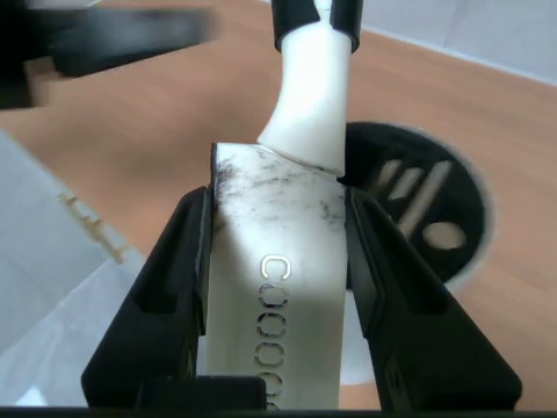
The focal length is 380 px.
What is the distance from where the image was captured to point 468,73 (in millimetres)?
693

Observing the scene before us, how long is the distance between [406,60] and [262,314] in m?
0.72

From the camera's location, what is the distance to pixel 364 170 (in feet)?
0.99

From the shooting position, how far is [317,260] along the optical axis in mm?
137

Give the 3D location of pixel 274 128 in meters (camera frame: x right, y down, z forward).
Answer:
(-0.002, -0.031, 0.144)

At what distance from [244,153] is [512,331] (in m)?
0.42

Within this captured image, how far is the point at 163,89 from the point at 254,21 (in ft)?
1.00

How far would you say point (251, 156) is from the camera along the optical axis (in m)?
0.14

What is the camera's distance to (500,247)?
0.48 meters

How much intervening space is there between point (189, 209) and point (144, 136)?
0.58m

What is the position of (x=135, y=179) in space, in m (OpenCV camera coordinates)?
(-0.230, -0.048, 0.591)

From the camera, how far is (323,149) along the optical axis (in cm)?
14.4

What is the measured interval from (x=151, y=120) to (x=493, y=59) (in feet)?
2.00

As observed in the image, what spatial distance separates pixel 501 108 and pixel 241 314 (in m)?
0.66

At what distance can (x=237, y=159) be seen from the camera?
0.14m

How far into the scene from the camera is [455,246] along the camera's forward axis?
0.851 feet

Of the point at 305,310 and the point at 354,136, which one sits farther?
the point at 354,136

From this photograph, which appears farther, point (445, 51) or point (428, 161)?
point (445, 51)

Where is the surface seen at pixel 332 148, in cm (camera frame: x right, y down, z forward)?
(2.0, -2.3, 14.6)

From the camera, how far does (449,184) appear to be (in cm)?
29.0

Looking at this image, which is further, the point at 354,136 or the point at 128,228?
the point at 128,228

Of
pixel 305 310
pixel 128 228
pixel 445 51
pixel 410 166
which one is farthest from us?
pixel 445 51

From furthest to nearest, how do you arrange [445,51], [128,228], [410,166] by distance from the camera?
[445,51] > [128,228] > [410,166]
